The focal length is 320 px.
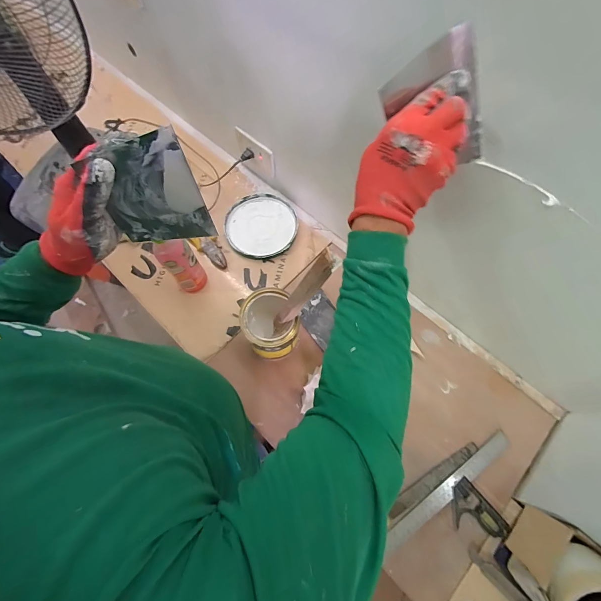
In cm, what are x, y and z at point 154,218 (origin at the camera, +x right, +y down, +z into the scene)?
(-16.3, -9.2, 33.9)

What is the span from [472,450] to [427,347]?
193 mm

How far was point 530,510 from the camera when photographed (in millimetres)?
520

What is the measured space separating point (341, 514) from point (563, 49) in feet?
2.153

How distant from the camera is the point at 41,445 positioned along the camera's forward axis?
18.5 cm

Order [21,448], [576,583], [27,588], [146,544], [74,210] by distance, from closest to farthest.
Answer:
[27,588] → [146,544] → [21,448] → [74,210] → [576,583]

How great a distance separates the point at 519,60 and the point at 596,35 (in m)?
0.085

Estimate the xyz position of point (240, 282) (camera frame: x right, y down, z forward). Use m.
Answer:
(-0.136, -0.043, 0.704)

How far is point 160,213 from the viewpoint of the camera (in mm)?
335

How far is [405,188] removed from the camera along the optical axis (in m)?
0.336

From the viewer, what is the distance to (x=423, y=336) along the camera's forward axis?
2.187 ft

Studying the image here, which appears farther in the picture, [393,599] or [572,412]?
[393,599]

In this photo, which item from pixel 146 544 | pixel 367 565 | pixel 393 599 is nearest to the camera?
pixel 146 544

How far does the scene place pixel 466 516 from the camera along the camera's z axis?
570 mm

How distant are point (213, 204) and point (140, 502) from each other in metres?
0.705

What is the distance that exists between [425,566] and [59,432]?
0.600 meters

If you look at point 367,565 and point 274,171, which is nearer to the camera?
point 367,565

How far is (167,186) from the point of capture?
309mm

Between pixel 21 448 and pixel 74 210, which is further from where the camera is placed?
pixel 74 210

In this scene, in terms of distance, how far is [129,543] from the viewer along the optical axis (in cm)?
15.5

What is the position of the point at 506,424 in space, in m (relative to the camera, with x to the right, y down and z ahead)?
(0.384, 0.229, 0.625)

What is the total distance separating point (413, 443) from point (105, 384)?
1.795ft

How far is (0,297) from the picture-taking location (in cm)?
32.6
